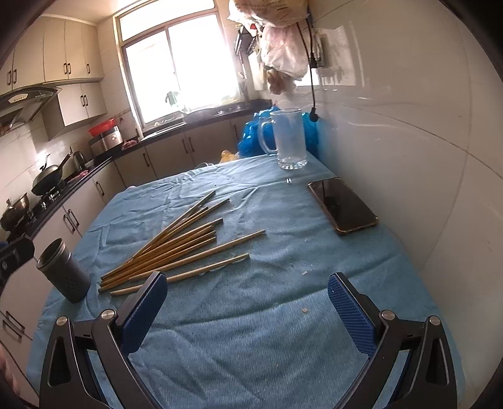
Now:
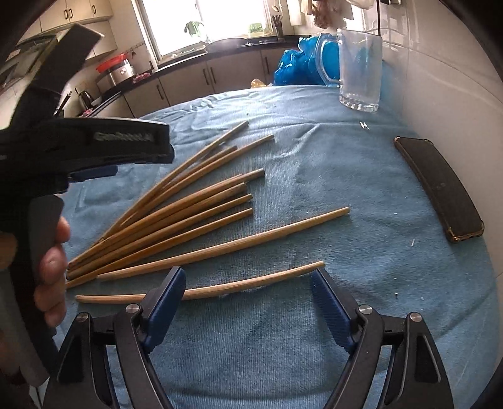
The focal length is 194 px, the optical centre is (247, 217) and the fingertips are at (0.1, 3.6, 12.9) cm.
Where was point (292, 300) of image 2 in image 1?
[234, 271]
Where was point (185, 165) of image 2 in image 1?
[178, 220]
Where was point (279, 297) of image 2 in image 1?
[228, 271]
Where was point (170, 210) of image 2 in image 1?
[170, 243]
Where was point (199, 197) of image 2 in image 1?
[187, 235]
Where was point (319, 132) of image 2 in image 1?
[257, 192]
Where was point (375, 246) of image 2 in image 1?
[279, 245]
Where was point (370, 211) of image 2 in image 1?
[279, 230]
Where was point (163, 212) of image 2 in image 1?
[166, 244]
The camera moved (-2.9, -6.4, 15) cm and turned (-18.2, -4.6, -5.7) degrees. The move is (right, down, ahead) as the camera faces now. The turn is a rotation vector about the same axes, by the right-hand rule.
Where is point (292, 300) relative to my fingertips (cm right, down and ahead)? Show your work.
Same point in image 1: (234, 271)
Lens distortion: small
With the camera's turn undone = (234, 271) rotated by (18.2, 4.6, 5.7) degrees = (248, 207)
Parallax in y = 207 - 300 = -93 px
Pixels from centre = 207 - 217 = -10 px
Depth = (focal length * move down - pixels from centre * move ahead) / parallax = (194 * (-6.4) - (-10) * 15) / (-93) = (-1241.6 - (-150)) / (-93) = -1091.6 / (-93) = 11.7 cm
Right of the camera ≈ 2.9 cm
Down from the camera ≈ 5.5 cm
Offset = (right, down, depth) - fingertips = (2.9, 5.5, 11.7) - (0.1, 3.6, 12.9) = (2.8, 1.9, -1.2) cm
If I closed now, would that point be between the fingertips? maybe
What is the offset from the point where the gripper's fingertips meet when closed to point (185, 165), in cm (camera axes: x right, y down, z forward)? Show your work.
Same point in image 1: (178, 220)
Lens distortion: too large to triangulate
Depth ≈ 20.7 cm
Right of the camera ≈ -7.1 cm
Down from the camera ≈ -5.9 cm
Offset = (right, down, depth) - fingertips = (-7.1, -5.9, 20.7) - (0.1, 3.6, 12.9) = (-7.2, -9.5, 7.8) cm
If I closed now, would that point be between the fingertips? no
